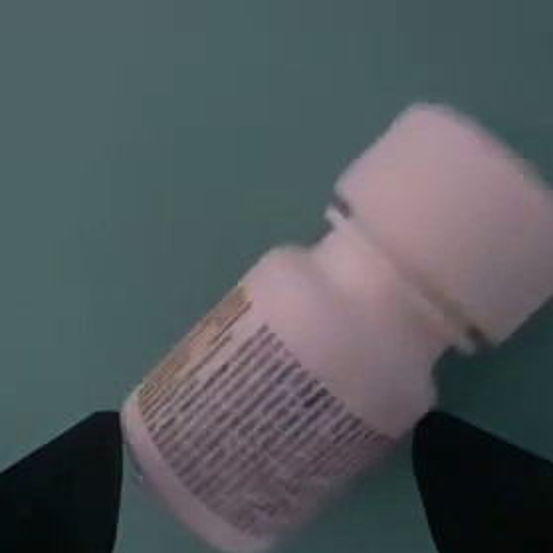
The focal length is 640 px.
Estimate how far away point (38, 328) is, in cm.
13.3
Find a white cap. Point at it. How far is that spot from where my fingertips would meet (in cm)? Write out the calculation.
Where the fingertips would meet: pixel (271, 443), depth ≈ 11.0 cm
White cap: pixel (464, 221), depth ≈ 8.0 cm
Forward = object depth - fingertip depth = 8.0 - 11.0 = -3.0 cm
Right of the fingertips ≈ 2.1 cm
Down from the fingertips ≈ -3.3 cm
Distance = √(forward² + right² + down²) = √((-3.0)² + 2.1² + (-3.3)²) = 4.9 cm
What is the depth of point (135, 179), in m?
0.126
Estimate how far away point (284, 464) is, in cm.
8.8
